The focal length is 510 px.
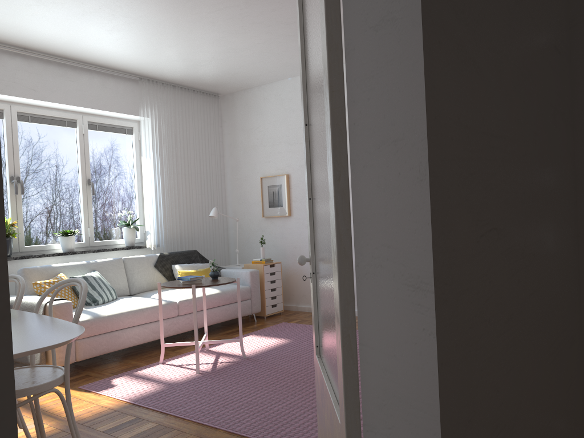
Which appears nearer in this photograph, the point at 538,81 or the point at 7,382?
the point at 7,382

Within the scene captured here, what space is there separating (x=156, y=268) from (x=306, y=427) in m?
3.25

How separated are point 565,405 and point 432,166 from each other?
940mm

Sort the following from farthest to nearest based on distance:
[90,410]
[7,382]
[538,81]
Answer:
1. [90,410]
2. [538,81]
3. [7,382]

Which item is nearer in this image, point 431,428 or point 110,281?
point 431,428

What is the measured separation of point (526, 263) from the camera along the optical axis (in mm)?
929

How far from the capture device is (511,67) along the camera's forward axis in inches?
34.8

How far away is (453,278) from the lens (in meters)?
0.62

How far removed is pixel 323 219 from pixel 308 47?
1.11 ft

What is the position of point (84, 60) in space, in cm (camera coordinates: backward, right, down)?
(-523, -215, -174)

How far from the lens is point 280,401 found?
320 cm

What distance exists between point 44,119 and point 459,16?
544cm

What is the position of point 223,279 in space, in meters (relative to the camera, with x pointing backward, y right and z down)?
(-4.26, -0.58, 0.44)

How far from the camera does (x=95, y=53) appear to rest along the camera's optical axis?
507 centimetres

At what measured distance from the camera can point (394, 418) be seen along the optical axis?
603mm

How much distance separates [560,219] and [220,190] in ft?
19.2

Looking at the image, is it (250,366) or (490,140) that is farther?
(250,366)

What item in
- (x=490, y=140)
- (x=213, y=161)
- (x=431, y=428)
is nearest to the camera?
(x=431, y=428)

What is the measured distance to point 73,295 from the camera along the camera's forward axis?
4521 millimetres

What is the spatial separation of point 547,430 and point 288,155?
5.50 metres

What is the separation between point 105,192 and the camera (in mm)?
5810

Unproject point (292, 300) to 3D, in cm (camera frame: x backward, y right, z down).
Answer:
(-640, 1, 92)

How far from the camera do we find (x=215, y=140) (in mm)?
6776
